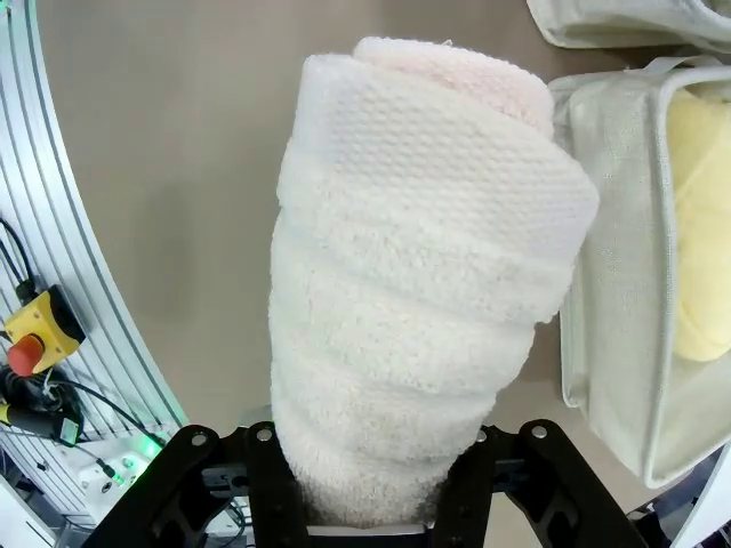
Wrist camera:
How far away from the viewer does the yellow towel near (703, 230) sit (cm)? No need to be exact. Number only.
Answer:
22
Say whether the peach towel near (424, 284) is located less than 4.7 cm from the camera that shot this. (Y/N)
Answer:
N
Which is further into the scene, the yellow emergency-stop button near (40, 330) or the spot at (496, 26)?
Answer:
yellow emergency-stop button near (40, 330)
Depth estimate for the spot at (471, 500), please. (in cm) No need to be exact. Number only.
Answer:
8
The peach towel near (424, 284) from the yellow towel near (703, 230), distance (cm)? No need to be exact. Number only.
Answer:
28
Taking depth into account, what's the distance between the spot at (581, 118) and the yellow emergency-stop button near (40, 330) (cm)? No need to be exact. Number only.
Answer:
54
